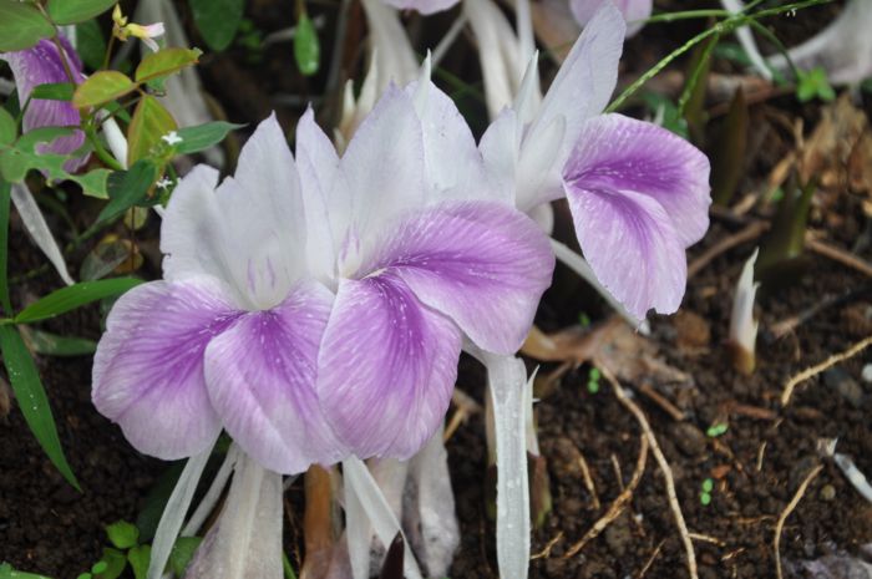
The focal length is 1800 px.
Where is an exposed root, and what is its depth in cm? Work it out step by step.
Position in the image: (617, 502)
Edge pixels: (568, 558), (647, 437)
Span in the image = √((647 - 568)² + (558 - 437)²) = 145 px
Physical span ≈ 4.3 cm
Depth = focal length × physical span / span in the image = 1800 × 4.3 / 145 = 53.4 cm
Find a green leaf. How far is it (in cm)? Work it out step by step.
Position in the image: (74, 298)
Edge pixels: (15, 318), (141, 280)
Span in the image = √((141 - 15)² + (318 - 280)²) = 132 px
Physical span ≈ 3.5 cm
Depth = focal length × physical span / span in the image = 1800 × 3.5 / 132 = 47.7 cm
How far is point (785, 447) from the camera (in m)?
0.56
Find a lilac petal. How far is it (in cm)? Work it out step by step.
Position in the image: (275, 381)
Edge pixels: (273, 309), (278, 471)
Span in the image = √((278 - 273)² + (471 - 309)²) = 162 px
Physical span ≈ 3.8 cm
Depth = focal length × physical span / span in the image = 1800 × 3.8 / 162 = 42.2 cm
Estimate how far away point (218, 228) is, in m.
0.45
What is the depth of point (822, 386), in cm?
58.4
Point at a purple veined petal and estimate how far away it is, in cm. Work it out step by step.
Position in the image: (241, 223)
Edge pixels: (221, 278), (275, 121)
Span in the image = √((275 - 221)² + (278 - 121)²) = 166 px
Physical span ≈ 4.1 cm
Depth = focal length × physical span / span in the image = 1800 × 4.1 / 166 = 44.5 cm
